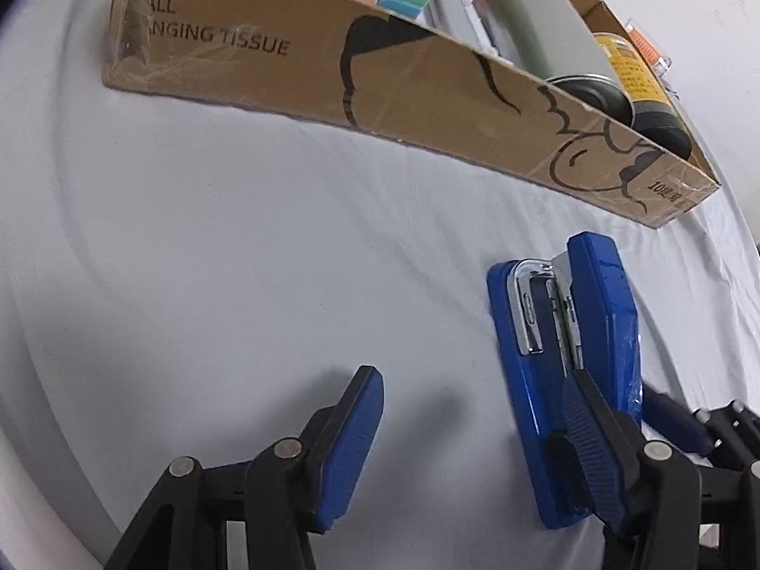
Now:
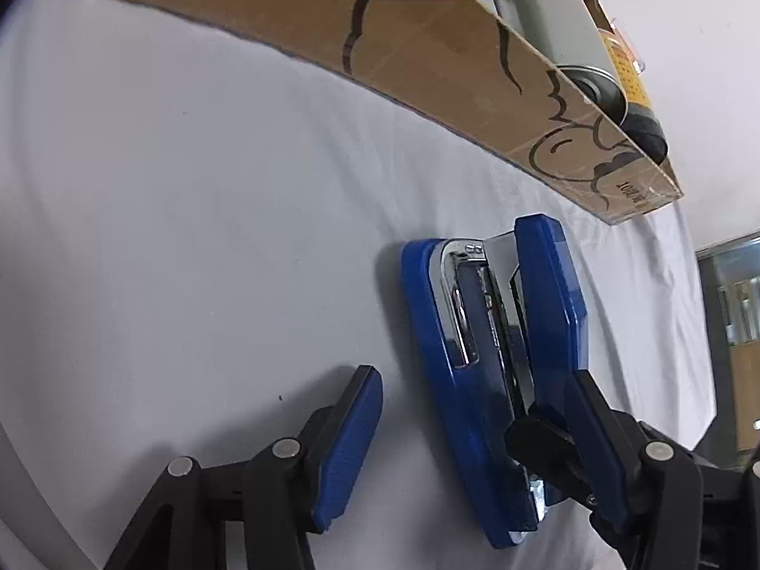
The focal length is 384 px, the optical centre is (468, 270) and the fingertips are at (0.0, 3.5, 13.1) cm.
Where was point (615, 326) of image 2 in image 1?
[666, 330]
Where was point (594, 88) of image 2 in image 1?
[597, 94]
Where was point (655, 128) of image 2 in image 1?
[674, 121]
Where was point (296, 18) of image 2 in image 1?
[293, 87]
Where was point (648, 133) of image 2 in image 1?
[667, 128]
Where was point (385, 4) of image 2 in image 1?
[366, 59]
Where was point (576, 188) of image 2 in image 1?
[608, 197]
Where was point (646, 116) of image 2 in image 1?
[661, 111]
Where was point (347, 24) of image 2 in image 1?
[339, 83]
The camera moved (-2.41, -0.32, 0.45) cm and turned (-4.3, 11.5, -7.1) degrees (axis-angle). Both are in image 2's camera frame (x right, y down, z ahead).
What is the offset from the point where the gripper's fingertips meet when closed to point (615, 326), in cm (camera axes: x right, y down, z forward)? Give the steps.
In image 1: (666, 330)
Lens distortion: too large to triangulate
Depth ≈ 27.9 cm
Right of the camera ≈ 11.4 cm
Down from the camera ≈ 4.3 cm
Offset = (right, down, depth) - fingertips = (11.4, 4.3, 27.9) - (0.0, 3.5, 13.1) = (11.4, 0.8, 14.8) cm
Is that point where the fingertips would close? no
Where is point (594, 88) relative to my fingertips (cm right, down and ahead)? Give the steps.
In image 1: (597, 94)
Lens distortion: large, but it has little effect on this depth
Without the rotation = (597, 94) rotated by (4.3, -11.5, 7.1) degrees = (541, 81)
Parallax in x = 541 - 594 = -53 px
Pixels from centre = 541 - 468 = 73 px
Depth = (focal length * move right - pixels from centre * move ahead) / parallax = (384 * (-2.41) - 73 * 0.45) / (-53) = (-925.44 - 32.85) / (-53) = -958.29 / (-53) = 18.1 cm
Right of the camera ≈ 6.8 cm
Down from the camera ≈ -9.8 cm
Offset = (right, down, depth) - fingertips = (6.8, -9.8, 18.1) - (0.0, 3.5, 13.1) = (6.8, -13.3, 5.0) cm
Is that point where the fingertips would close? no
